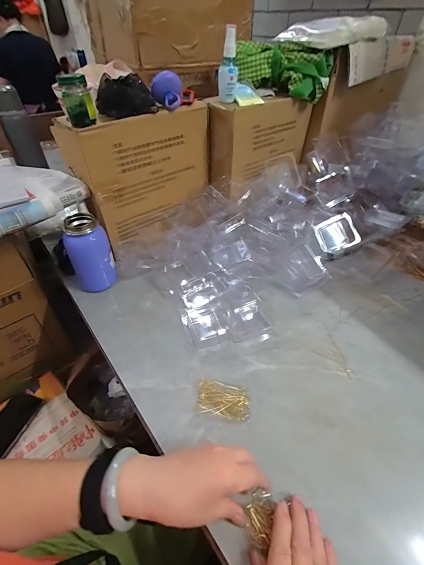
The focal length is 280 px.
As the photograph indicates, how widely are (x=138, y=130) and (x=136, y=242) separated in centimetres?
22.3

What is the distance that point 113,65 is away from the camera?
0.679 meters

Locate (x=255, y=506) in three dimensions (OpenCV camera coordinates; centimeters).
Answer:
(4.9, 25.1, 31.2)

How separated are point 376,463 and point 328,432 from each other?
60 millimetres

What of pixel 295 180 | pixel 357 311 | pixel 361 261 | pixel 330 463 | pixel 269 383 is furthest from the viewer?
pixel 295 180

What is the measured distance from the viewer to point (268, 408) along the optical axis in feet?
1.297

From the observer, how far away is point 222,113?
573 millimetres

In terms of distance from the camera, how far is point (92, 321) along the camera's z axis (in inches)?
20.00

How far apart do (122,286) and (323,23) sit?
0.715 metres

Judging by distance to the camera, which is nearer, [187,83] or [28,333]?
[28,333]

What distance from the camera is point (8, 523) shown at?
25.6cm

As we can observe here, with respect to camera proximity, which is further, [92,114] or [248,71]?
[248,71]

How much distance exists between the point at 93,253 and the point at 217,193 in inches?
12.44

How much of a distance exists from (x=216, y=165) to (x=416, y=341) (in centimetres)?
53.0

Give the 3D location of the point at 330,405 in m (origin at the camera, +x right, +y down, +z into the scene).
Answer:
(0.170, 0.177, 0.399)

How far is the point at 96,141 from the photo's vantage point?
1.565ft

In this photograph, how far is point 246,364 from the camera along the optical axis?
17.43 inches

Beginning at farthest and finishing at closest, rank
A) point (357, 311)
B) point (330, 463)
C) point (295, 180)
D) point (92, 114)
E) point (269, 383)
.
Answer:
point (295, 180)
point (357, 311)
point (92, 114)
point (269, 383)
point (330, 463)

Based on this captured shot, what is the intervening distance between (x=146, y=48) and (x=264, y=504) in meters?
0.928

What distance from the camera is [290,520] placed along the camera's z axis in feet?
0.946

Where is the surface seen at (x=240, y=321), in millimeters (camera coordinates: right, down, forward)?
(53, 71, 514)

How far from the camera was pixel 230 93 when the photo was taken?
590mm

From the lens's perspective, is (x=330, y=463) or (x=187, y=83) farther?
(x=187, y=83)
